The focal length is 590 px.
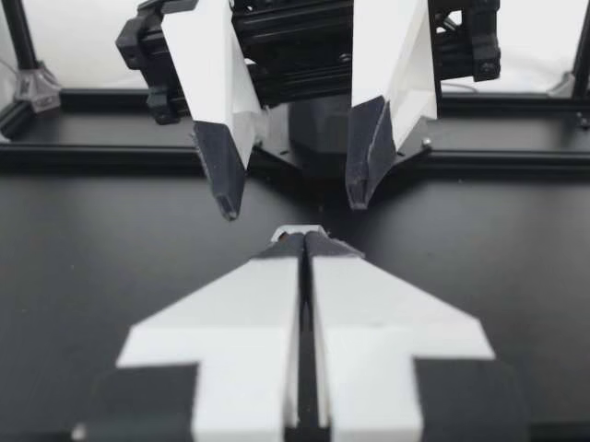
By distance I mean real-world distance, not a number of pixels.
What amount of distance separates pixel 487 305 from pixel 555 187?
208mm

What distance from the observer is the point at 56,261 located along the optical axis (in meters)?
0.520

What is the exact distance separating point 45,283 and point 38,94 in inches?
15.70

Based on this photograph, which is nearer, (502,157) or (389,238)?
(389,238)

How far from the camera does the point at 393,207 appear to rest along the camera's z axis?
581mm

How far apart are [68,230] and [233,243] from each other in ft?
0.530

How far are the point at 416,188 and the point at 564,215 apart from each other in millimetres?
145

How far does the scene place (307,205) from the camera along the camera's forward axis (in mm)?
586

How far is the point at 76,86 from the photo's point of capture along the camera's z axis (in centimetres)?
86.1

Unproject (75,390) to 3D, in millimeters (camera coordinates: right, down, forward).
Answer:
(-163, 119, 402)

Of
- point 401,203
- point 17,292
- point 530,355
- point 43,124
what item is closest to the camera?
point 530,355

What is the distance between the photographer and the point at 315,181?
2.048ft

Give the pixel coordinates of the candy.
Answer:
[297, 231]

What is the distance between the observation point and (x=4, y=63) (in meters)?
0.765

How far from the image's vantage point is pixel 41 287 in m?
0.491

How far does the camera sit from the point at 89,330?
450 millimetres

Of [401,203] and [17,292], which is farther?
[401,203]

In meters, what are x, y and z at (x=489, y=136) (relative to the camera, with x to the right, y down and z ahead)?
(0.209, -0.097, 0.700)
